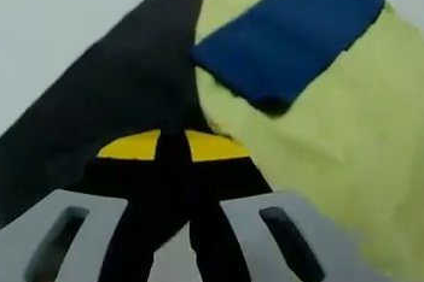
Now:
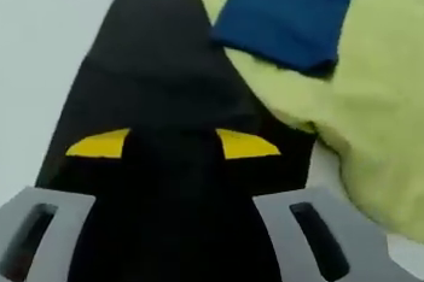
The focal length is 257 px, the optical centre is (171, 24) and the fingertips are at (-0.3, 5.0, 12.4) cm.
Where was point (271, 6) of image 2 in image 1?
[251, 45]
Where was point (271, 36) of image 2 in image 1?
[239, 68]
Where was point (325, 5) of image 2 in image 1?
[307, 57]
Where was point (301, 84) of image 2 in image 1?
[244, 111]
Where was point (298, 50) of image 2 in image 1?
[257, 85]
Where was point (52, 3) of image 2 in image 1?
out of view
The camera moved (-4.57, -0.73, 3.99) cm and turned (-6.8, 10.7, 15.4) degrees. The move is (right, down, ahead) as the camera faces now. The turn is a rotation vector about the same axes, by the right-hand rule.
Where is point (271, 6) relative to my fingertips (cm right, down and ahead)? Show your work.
Same point in image 1: (251, 45)
Lens distortion: small
Without the rotation = (251, 45) rotated by (6.8, -10.7, -15.4) degrees = (200, 0)
Parallax in x = 200 − 271 = -71 px
Pixels from centre = 200 − 171 = 29 px
Depth = (focal length × move right − pixels from centre × move ahead) / parallax = (257 × (-4.57) − 29 × 3.99) / (-71) = (-1174.49 − 115.71) / (-71) = -1290.2 / (-71) = 18.2 cm
Right of the camera ≈ 7.5 cm
Down from the camera ≈ -1.3 cm
Offset = (right, down, depth) − fingertips = (7.5, -1.3, 18.2) − (-0.3, 5.0, 12.4) = (7.8, -6.3, 5.8) cm
Between the fingers? no
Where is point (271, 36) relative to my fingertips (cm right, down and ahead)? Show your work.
Same point in image 1: (239, 68)
Lens distortion: small
Without the rotation = (239, 68) rotated by (6.8, -10.7, -15.4) degrees = (194, 24)
Parallax in x = 194 − 271 = -77 px
Pixels from centre = 194 − 171 = 23 px
Depth = (focal length × move right − pixels from centre × move ahead) / parallax = (257 × (-4.57) − 23 × 3.99) / (-77) = (-1174.49 − 91.77) / (-77) = -1266.26 / (-77) = 16.4 cm
Right of the camera ≈ 6.7 cm
Down from the camera ≈ 0.9 cm
Offset = (right, down, depth) − fingertips = (6.7, 0.9, 16.4) − (-0.3, 5.0, 12.4) = (7.0, -4.1, 4.0) cm
Between the fingers? no
